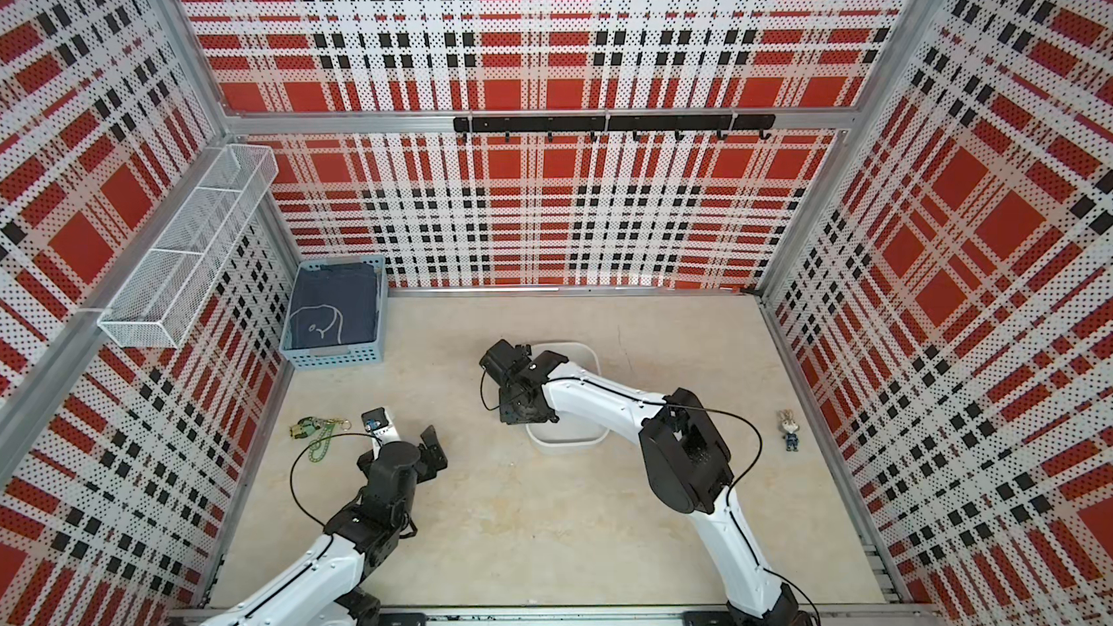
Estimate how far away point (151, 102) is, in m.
0.757
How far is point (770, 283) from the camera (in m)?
1.224
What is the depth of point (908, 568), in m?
0.836
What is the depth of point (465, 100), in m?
0.905
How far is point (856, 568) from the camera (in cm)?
82.7
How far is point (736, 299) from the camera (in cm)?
127.3
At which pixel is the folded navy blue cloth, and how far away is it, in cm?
(332, 306), 109.6 cm
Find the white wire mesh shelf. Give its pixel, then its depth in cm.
(160, 301), 70.2 cm
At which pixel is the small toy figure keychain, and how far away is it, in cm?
(788, 426), 96.4 cm
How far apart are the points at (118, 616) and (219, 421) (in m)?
0.332
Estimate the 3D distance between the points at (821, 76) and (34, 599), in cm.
138.8
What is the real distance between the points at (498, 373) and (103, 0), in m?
0.766
